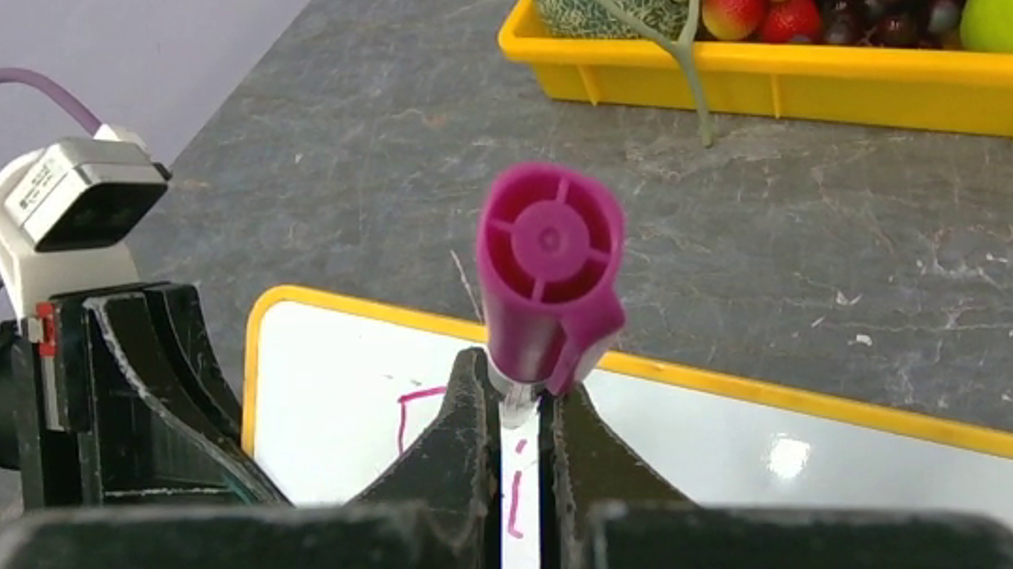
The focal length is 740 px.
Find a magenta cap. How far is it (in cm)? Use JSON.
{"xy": [550, 227], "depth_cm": 6.1}
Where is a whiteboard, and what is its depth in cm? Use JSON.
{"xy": [345, 375], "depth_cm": 27.0}
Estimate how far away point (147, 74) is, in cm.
69.8
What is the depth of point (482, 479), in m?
0.091
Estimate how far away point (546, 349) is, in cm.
8.0
